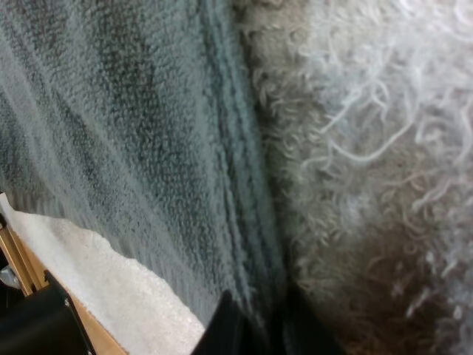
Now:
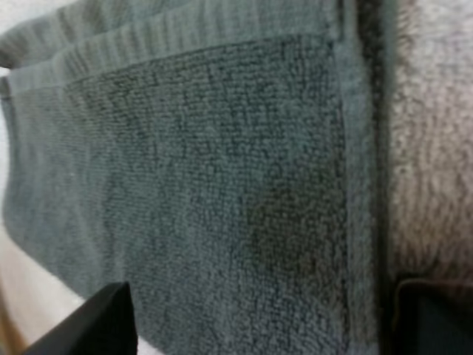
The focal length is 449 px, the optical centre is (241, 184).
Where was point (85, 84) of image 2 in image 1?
out of view
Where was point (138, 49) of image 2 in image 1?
out of view
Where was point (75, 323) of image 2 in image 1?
on the gripper
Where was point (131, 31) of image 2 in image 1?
out of view
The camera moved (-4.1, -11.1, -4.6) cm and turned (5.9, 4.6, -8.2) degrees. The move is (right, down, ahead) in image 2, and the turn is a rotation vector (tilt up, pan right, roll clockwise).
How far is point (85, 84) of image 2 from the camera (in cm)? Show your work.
Match in image 1: out of view, so can't triangulate
Depth ≈ 17.6 cm
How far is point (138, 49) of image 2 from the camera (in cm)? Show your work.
Match in image 1: out of view, so can't triangulate
Depth ≈ 14.5 cm
